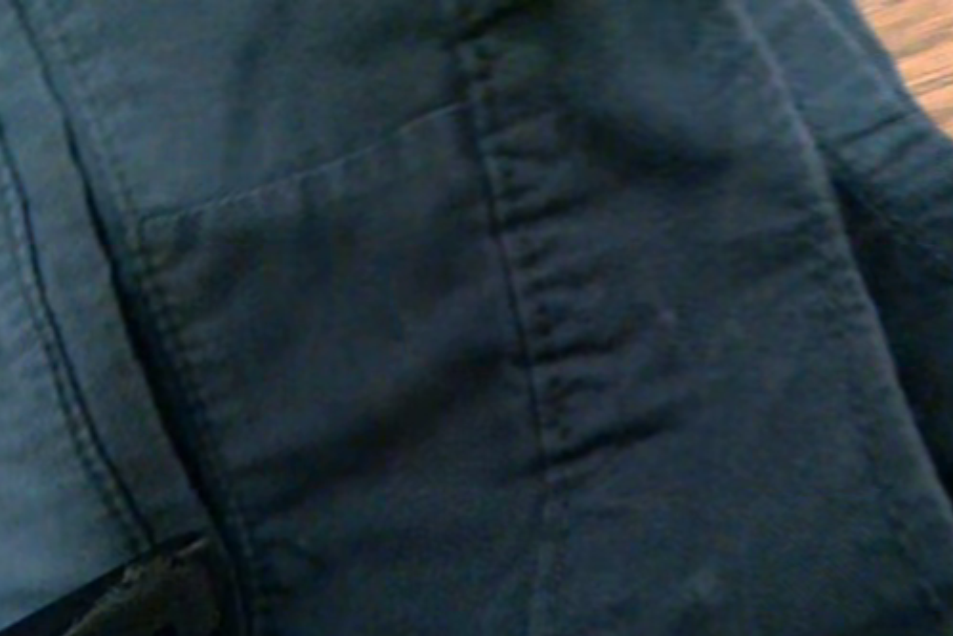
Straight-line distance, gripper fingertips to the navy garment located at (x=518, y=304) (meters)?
Around 0.041m, I'd say.

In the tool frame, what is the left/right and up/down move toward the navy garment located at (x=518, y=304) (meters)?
Move the gripper 0.002m right and 0.033m up.

